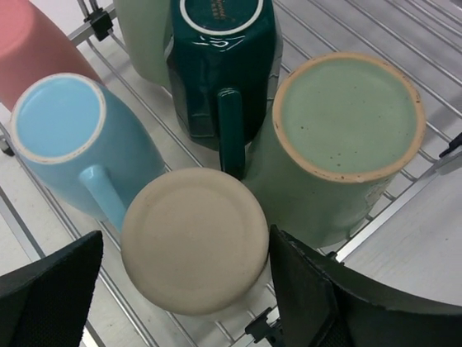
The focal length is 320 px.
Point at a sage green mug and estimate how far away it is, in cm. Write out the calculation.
Position in the image: (343, 127)
Opposite edges: (275, 101), (385, 187)
Size in the image = √((385 - 275)² + (187 - 101)²) = 140 px
Real size ≈ 7.0 cm
Depth = focal length × real size / size in the image = 320 × 7.0 / 140 = 16.0 cm
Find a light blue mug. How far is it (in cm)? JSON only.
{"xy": [76, 135], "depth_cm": 17.5}
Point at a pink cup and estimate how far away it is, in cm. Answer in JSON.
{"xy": [11, 45], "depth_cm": 19.5}
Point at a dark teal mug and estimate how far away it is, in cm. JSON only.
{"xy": [224, 49], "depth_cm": 17.6}
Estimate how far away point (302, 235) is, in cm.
22.2
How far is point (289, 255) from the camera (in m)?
0.120
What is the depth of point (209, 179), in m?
0.134
